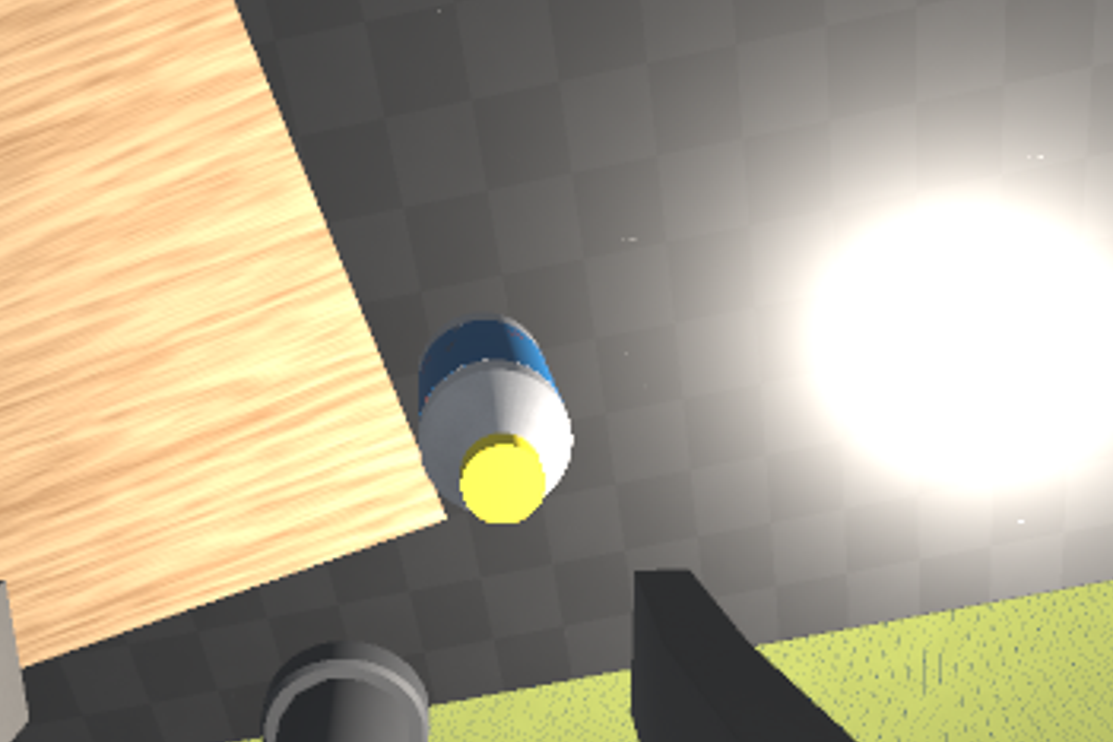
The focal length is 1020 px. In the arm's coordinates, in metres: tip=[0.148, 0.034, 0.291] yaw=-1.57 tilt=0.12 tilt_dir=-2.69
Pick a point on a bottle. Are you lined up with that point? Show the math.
Bottle: at (489, 416)
Going straight down, the gripper lands at: (388, 224)
Error right in the picture ~ 0.037 m
Error up in the picture ~ -0.053 m
Picture right, in the arm's axes = (cos(yaw), sin(yaw)) = (cos(-1.57), sin(-1.57)) = (0.001, -1.000)
Picture up, in the arm's axes = (-sin(yaw), cos(yaw)) = (1.000, 0.001)
Move = error right * picture right + error up * picture up = 0.037 * (0.001, -1.000) + (-0.053) * (1.000, 0.001) = (-0.053, -0.037) m
New position = tip + move = (0.148, 0.034) + (-0.053, -0.037) = (0.095, -0.003) m
Length of the move = sqrt((-0.053)**2 + (-0.037)**2) = 0.065 m
Lined up (within 0.02 m)? 0.065 >= 0.02, so no
